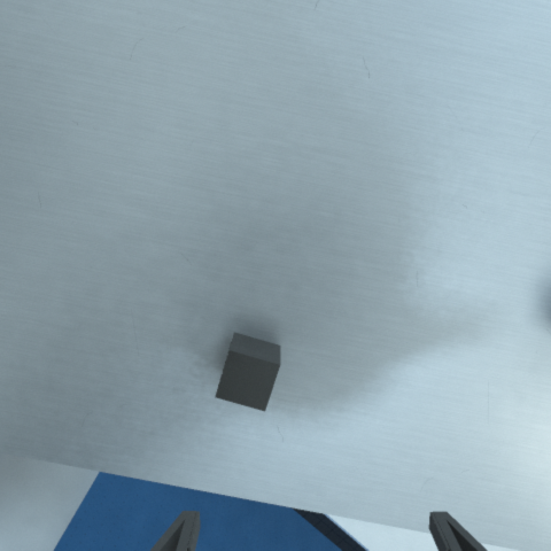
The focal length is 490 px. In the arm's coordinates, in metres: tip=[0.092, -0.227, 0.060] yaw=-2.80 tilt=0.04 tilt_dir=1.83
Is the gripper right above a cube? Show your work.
Cube: pixel (249, 372)
Where the gripper would land: (301, 382)
Gap right in the image ≈ -0.023 m
Gap up in the image ≈ 0.015 m
Image right, in the arm's axes = (cos(yaw), sin(yaw)) = (cos(-2.80), sin(-2.80)) = (-0.942, -0.335)
Image up, in the arm's axes = (-sin(yaw), cos(yaw)) = (0.335, -0.942)
Move = gap right · image right + gap up · image up = -0.023 · (-0.942, -0.335) + 0.015 · (0.335, -0.942) = (0.027, -0.006) m
Target = tip + move = (0.092, -0.227) + (0.027, -0.006) = (0.119, -0.233) m
Length of the move = √(0.027² + (-0.006)²) = 0.028 m
Lined up (within 0.02 m)? 0.028 ≥ 0.02, so no
